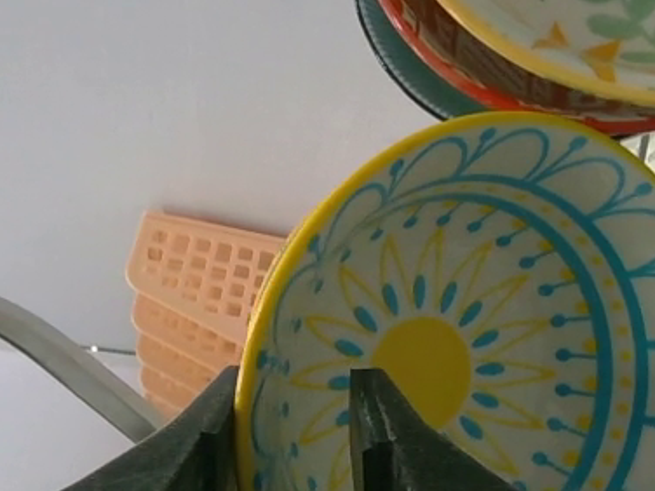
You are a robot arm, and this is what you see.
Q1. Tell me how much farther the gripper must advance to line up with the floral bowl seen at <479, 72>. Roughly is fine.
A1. 0.07 metres

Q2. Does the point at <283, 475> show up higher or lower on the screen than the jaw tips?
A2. lower

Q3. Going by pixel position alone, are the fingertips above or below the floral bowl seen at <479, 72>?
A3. below

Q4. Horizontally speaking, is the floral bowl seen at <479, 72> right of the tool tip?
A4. yes

